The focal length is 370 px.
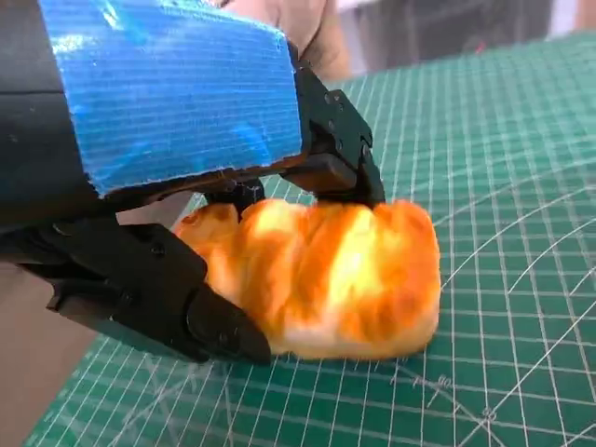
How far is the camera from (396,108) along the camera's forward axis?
26.6 cm

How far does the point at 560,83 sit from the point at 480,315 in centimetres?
17.6

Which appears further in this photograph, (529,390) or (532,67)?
(532,67)

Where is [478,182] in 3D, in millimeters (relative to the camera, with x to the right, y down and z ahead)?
(93, -22, 186)

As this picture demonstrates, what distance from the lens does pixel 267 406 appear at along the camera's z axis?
13.9cm

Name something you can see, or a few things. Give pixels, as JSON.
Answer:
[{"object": "bread", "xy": [327, 278]}]

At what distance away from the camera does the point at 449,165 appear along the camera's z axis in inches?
7.98

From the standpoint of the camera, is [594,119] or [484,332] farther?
[594,119]

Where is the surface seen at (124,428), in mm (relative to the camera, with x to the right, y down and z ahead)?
(-72, 85, 151)

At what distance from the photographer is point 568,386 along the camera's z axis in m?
0.111

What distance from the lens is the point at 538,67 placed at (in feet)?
0.798

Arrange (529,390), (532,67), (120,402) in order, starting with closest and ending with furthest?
(529,390)
(120,402)
(532,67)

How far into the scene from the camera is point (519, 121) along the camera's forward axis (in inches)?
8.24

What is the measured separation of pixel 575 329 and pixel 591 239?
4.2 centimetres

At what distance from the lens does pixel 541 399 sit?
0.363ft

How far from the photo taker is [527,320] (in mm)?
129

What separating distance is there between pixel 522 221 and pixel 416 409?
9.5 centimetres

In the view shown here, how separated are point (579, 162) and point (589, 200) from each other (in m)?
0.027
